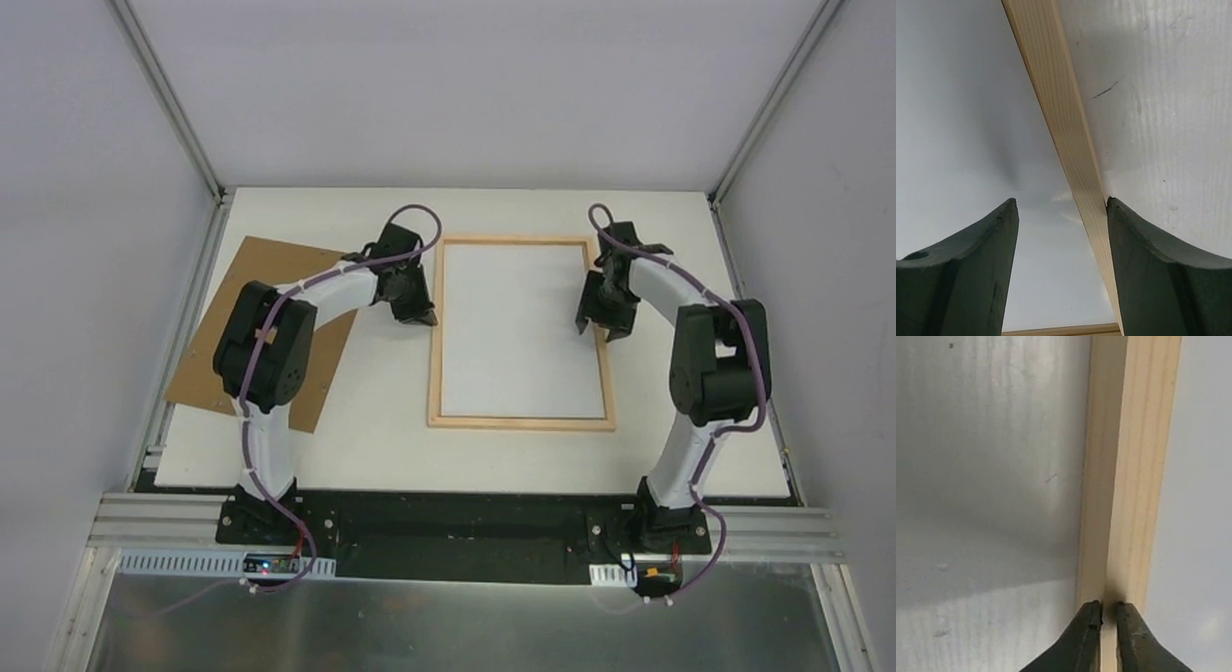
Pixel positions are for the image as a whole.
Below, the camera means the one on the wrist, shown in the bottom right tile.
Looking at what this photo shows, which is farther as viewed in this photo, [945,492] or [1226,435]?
[1226,435]

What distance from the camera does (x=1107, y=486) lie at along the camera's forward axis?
5.19 inches

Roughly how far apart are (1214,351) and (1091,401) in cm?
4.2

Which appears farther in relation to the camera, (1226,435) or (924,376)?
(1226,435)

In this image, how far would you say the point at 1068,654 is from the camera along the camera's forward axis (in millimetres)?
100

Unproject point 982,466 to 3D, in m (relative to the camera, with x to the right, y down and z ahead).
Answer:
(-0.021, -0.009, 0.131)

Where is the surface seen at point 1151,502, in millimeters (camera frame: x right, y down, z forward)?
(24, 0, 135)

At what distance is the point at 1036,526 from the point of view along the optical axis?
144 millimetres

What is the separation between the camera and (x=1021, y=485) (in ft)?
0.448

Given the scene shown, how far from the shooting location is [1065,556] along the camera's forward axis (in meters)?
0.151

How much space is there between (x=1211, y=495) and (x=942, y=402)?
87 millimetres

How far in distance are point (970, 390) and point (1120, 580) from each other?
64mm

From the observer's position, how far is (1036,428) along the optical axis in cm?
13.1

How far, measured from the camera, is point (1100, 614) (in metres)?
0.137

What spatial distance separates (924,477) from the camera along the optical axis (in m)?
0.128

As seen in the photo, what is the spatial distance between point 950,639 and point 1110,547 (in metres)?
0.059
